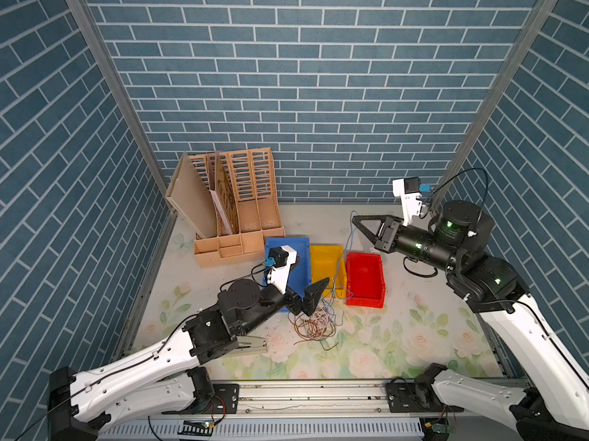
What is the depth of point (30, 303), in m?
0.583
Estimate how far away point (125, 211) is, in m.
0.925
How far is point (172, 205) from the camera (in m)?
0.862
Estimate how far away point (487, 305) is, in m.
0.412
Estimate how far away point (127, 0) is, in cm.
71.5
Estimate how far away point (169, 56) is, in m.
0.813
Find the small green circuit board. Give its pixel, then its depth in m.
(441, 428), 0.718 m
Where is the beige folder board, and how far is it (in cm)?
(187, 190), 99.0 cm
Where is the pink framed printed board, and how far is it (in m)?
(221, 196), 0.904 m
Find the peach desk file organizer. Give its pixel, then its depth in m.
(236, 189), 1.161 m
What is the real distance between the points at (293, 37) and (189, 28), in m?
0.289
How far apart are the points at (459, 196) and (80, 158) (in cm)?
129.0
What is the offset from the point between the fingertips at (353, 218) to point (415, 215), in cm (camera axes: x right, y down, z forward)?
10.3, -0.4, -6.3
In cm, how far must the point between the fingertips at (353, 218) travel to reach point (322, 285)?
15.7
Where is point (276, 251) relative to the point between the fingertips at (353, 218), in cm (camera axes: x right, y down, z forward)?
-15.8, 6.5, -5.9
